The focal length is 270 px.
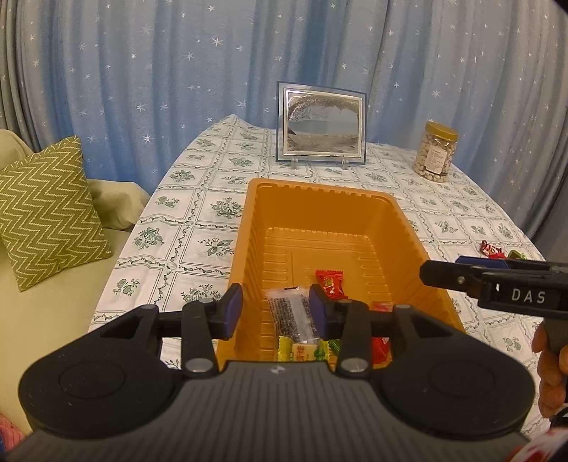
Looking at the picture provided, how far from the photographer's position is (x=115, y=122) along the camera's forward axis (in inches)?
31.21

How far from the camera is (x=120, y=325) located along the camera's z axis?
7.7 cm

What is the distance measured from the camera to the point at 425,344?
63 millimetres

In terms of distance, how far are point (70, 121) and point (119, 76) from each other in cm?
28.7

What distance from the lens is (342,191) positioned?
0.36m

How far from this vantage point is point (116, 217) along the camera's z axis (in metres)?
0.80

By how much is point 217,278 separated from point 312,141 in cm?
37.5

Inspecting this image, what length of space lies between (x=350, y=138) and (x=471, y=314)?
0.45 m

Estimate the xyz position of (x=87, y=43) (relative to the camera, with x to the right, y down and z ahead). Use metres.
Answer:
(-0.662, -0.632, 0.576)

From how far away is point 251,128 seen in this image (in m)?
0.73

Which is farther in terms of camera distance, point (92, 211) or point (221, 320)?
point (92, 211)

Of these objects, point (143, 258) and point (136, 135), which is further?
point (136, 135)

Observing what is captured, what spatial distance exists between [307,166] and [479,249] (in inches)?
15.66

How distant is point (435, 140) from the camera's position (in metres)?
0.56

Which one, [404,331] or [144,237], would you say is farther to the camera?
[144,237]

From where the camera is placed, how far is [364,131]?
1.873 ft

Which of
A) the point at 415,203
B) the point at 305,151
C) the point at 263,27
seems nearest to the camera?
the point at 415,203

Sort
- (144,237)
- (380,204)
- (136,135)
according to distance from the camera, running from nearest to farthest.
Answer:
(144,237) → (380,204) → (136,135)

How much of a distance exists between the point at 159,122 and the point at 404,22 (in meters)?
0.86

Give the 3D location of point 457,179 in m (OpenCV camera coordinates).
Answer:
(0.526, -0.134, 0.638)

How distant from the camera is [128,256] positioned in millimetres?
312

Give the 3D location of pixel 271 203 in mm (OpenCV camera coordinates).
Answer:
(-8, -30, 369)

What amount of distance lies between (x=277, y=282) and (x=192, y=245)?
0.405 feet
